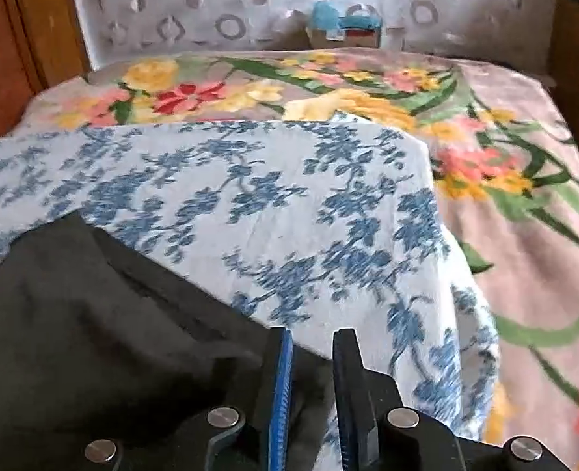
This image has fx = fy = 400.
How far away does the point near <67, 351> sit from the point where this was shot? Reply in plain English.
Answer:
The z-distance from the camera to the point near <67, 351> is 14.3 cm.
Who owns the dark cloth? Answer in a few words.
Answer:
Can't tell from the photo
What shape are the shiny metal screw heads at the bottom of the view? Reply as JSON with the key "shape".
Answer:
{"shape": "round"}
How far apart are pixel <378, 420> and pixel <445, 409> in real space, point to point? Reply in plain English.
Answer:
Measured point to point, pixel <378, 420> and pixel <445, 409> are 7.2 cm apart.
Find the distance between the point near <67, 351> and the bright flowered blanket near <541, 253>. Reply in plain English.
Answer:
As the crow flies, the point near <67, 351> to the bright flowered blanket near <541, 253> is 57.9 cm.
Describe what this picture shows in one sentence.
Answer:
A black gripper is positioned over a dark cloth lying on a white fabric with a blue pattern, which is spread on top of a pink fabric with colorful flowers.
